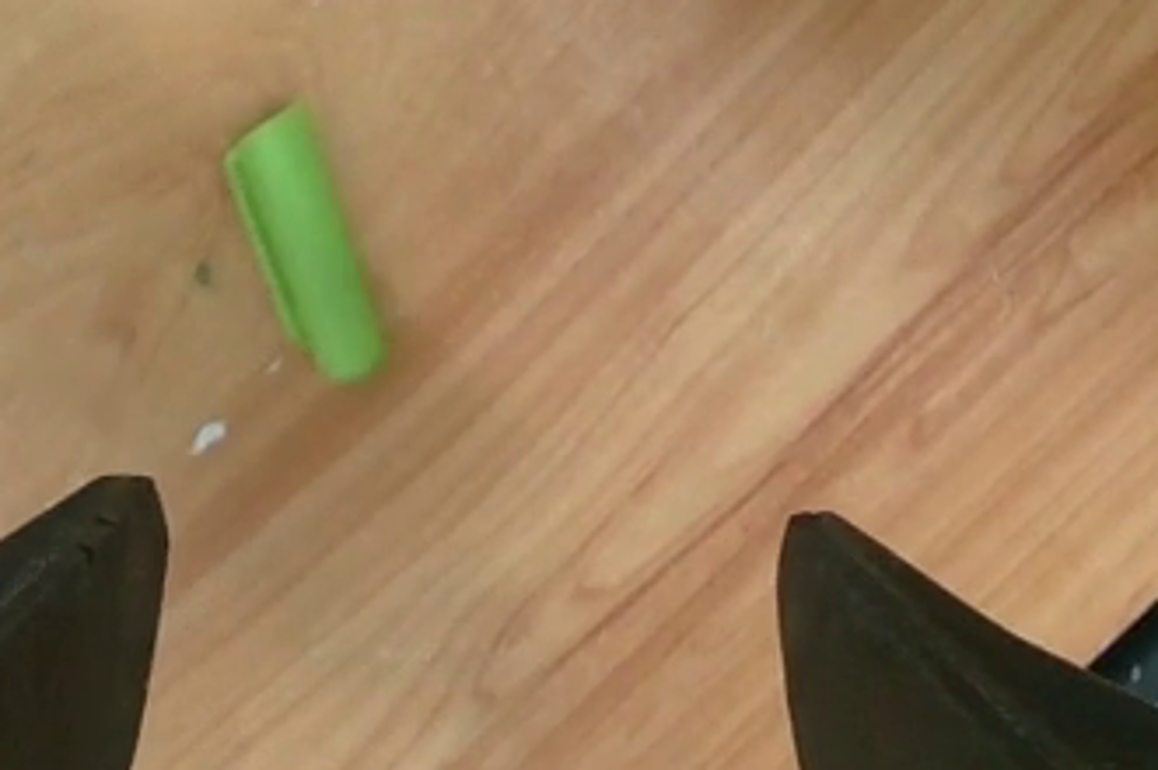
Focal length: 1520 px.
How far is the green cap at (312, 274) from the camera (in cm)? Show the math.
Physical size ≈ 4.1 cm
Edges: (262, 125), (349, 380)
Size in pixels = √((349 - 262)² + (380 - 125)²) = 269 px
Distance = focal length · physical size / size in pixels = 1520 · 4.1 / 269 = 23.2 cm
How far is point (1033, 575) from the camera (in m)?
0.258
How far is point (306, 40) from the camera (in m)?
0.230
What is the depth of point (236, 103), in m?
0.231
